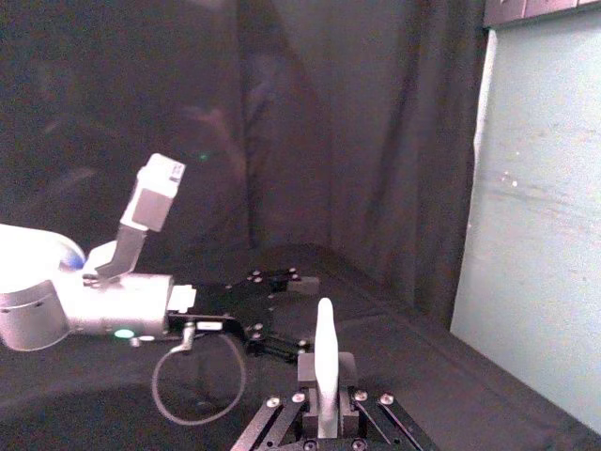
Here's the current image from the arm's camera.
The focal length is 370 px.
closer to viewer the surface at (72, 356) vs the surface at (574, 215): the surface at (72, 356)
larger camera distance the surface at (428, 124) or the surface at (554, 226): the surface at (428, 124)
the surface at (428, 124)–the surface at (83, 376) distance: 76.1 centimeters
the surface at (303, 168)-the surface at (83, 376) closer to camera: the surface at (83, 376)
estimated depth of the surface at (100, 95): 67.0 centimeters
